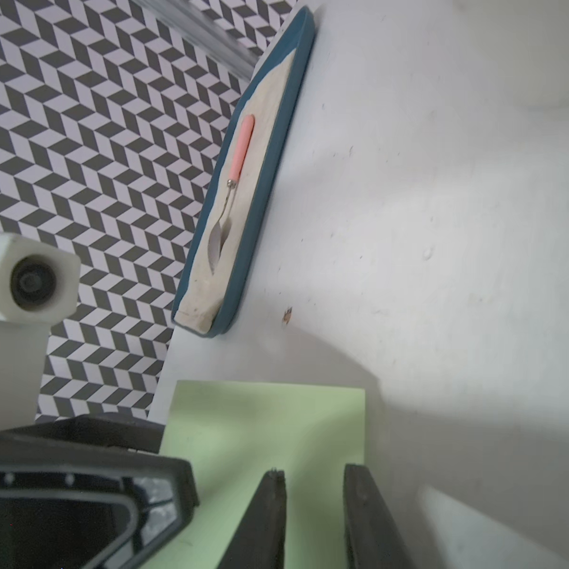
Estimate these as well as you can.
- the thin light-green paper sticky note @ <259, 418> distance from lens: 12 cm.
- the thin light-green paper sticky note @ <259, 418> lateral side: Left.
